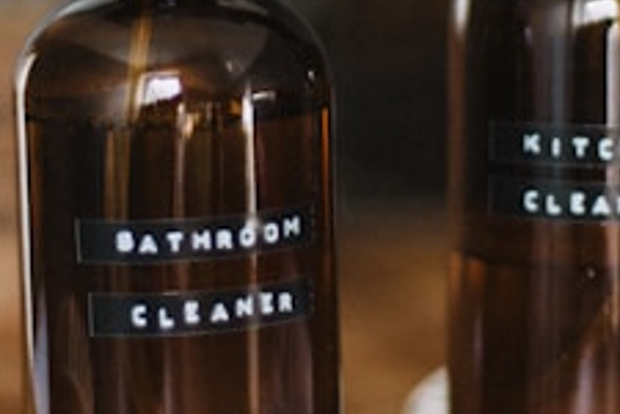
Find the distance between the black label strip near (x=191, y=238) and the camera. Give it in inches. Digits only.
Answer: 28.5
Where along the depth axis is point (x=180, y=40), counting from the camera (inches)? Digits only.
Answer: 28.7
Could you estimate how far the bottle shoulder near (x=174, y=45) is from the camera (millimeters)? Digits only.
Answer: 728
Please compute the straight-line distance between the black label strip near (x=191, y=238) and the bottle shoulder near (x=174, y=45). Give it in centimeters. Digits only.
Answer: 4.7
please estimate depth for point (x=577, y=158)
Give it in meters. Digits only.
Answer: 0.786
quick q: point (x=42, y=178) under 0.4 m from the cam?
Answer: No.
